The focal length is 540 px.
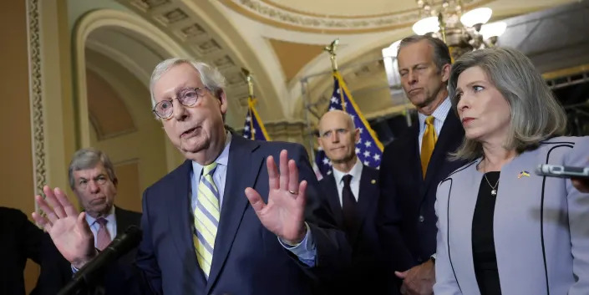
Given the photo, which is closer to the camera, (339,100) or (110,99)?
(339,100)

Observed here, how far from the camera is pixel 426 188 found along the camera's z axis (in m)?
2.00

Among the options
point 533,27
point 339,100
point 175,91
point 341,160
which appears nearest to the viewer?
point 175,91

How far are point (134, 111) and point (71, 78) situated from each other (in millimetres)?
3726

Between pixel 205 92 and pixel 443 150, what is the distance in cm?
92

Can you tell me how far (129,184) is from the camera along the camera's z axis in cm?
862

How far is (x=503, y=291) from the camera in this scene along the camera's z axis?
1330 mm

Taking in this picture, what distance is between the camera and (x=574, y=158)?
4.33 feet

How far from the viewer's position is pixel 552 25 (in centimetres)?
799

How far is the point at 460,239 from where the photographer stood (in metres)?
1.46

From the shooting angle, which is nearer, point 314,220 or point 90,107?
point 314,220

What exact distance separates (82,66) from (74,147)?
0.99 metres

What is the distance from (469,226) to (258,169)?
0.59 meters

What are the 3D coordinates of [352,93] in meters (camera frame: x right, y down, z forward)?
(1.14, -1.06, 10.52)

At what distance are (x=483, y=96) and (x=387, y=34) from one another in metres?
8.24

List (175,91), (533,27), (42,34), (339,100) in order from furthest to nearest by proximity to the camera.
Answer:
(533,27) → (339,100) → (42,34) → (175,91)

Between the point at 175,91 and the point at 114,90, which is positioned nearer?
the point at 175,91

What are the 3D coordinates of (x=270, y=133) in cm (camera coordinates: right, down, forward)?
(-41, -24, 907)

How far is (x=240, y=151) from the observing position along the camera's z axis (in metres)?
1.56

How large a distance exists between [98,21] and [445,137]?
4.92 m

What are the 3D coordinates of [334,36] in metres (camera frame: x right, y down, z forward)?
(0.70, -1.94, 9.44)

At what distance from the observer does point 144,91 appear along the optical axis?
8336 millimetres

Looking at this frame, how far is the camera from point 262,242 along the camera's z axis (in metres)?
1.42
